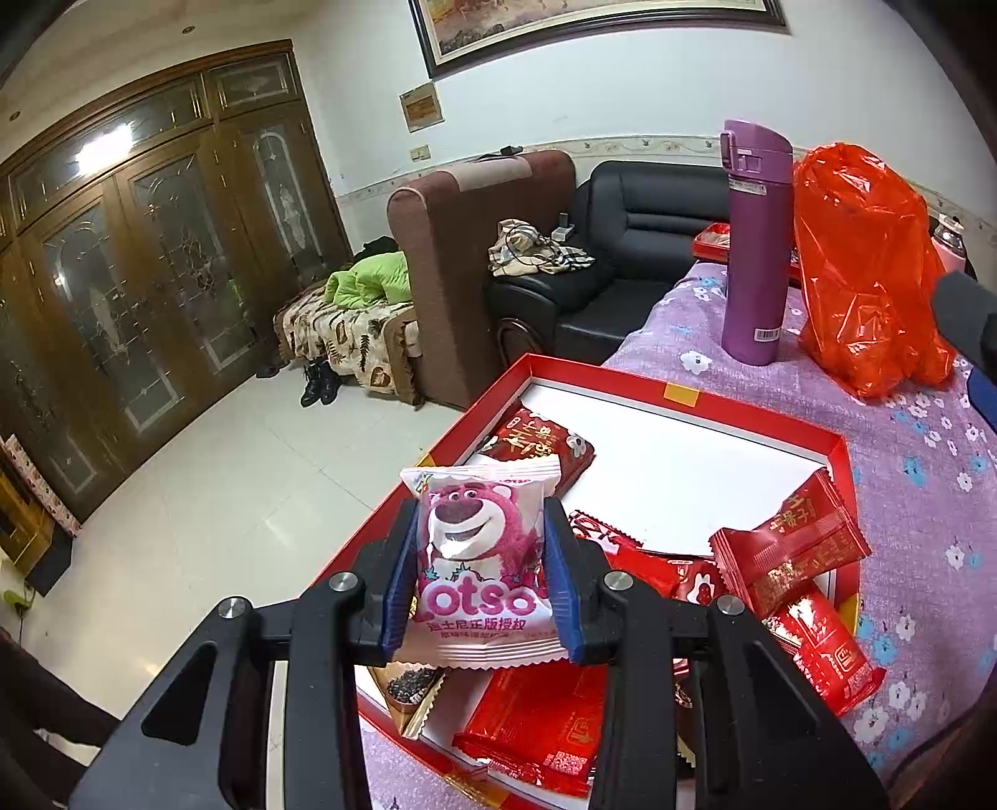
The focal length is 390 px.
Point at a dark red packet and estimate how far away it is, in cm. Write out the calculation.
Pixel: (524, 434)
Edge pixels: (498, 426), (581, 473)
Size in pixels = √((581 - 498)² + (473 - 426)²) = 95 px
Physical size ≈ 5.9 cm
Depth = focal length · physical size / size in pixels = 390 · 5.9 / 95 = 24.2 cm
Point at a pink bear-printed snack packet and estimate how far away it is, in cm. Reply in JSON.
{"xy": [483, 605], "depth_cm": 9.1}
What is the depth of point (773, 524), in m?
0.123
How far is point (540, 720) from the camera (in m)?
0.112
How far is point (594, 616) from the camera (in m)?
0.071
